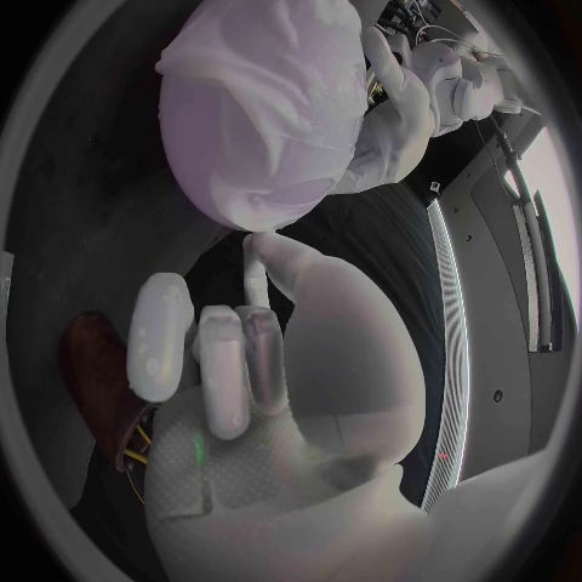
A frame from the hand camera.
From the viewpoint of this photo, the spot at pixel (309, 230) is 0.84 m away.
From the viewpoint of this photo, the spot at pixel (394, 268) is 1.01 m away.
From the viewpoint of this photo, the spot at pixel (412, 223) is 1.45 m away.
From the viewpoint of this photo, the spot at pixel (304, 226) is 0.84 m away.
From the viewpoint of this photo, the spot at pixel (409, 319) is 0.90 m away.
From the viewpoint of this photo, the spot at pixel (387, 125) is 0.14 m away.
